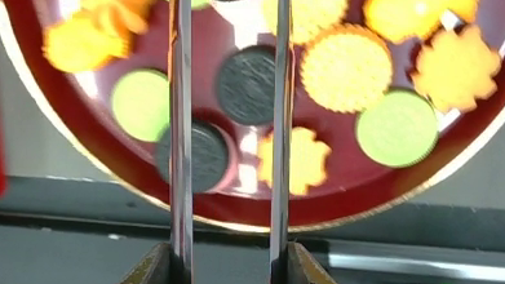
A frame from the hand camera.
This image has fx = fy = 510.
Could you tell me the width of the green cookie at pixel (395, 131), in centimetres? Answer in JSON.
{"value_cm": 4.4}

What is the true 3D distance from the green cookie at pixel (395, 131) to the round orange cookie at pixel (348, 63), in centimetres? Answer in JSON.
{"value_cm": 4.9}

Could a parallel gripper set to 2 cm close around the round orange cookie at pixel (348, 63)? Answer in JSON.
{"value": false}

